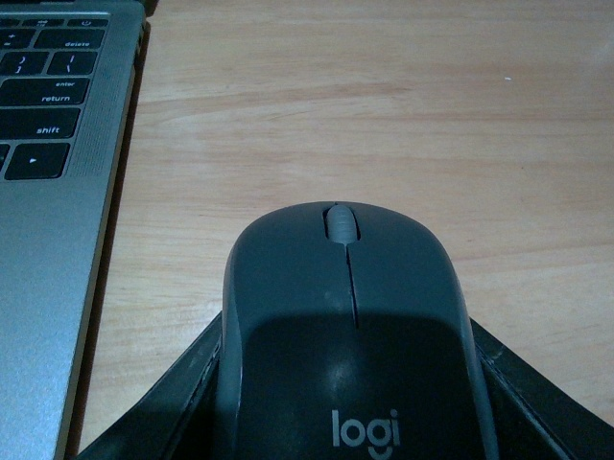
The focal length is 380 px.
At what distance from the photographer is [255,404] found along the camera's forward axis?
6.7 centimetres

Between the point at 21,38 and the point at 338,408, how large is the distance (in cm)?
19.7

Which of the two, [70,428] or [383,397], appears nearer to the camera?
[383,397]

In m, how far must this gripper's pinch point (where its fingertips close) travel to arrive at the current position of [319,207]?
0.030

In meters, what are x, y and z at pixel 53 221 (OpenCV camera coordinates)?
(-0.074, -0.004, 0.111)

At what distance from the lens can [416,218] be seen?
13.7 centimetres

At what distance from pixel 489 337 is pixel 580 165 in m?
0.117

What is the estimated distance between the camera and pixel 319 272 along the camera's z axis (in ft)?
0.269

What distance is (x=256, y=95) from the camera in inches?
6.77

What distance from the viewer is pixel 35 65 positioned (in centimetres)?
15.3

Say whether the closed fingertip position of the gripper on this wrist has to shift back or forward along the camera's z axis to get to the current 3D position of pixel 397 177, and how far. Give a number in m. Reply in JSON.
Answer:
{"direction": "forward", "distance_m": 0.048}

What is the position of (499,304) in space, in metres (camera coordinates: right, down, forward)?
(0.060, 0.022, 0.119)

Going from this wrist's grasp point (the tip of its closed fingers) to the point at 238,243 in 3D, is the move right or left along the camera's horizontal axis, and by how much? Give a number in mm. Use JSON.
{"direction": "left", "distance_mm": 25}

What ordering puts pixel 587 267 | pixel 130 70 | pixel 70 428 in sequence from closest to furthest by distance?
pixel 70 428, pixel 587 267, pixel 130 70

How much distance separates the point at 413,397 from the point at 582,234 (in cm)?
11.1

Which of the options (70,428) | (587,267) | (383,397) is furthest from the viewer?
(587,267)

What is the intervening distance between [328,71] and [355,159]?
0.060 m

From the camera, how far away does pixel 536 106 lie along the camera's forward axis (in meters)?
0.179

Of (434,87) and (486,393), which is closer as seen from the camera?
(486,393)

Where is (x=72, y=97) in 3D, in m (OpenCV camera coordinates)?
(-0.089, -0.052, 0.144)

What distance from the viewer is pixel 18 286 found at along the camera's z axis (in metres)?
0.098

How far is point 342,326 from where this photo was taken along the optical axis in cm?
7.3

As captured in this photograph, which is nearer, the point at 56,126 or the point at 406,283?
the point at 406,283

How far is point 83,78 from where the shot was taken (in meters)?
0.151

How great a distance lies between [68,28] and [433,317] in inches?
7.70

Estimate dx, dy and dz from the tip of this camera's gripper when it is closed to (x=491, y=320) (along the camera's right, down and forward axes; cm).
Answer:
(4.8, 0.4, 1.5)

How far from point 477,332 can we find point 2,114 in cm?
16.8
